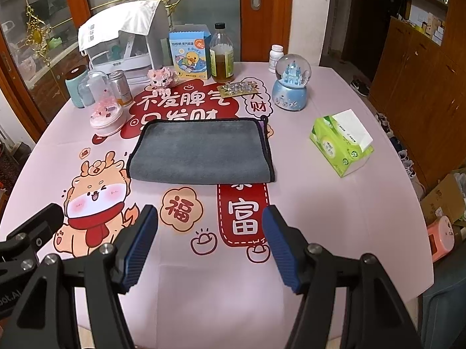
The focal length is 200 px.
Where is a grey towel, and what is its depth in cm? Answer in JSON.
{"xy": [221, 150], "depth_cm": 43.8}
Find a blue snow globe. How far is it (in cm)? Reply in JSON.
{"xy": [292, 68], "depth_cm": 46.0}
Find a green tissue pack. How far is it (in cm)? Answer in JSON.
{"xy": [340, 135], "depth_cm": 36.7}
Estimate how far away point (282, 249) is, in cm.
8.8
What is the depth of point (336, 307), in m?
0.213
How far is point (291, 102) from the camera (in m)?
0.495
